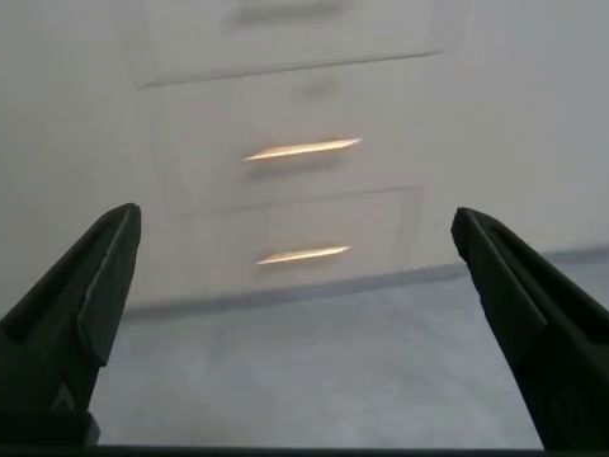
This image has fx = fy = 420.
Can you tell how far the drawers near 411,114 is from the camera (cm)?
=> 63.8 centimetres from the camera.
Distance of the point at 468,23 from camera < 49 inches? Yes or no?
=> yes
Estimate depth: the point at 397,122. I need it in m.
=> Approximately 0.642 metres.
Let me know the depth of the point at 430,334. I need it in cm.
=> It's about 80.6 centimetres away.
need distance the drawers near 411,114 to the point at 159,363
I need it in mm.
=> approx 627 millimetres
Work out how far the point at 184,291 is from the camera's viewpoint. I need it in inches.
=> Estimated at 32.6 inches.
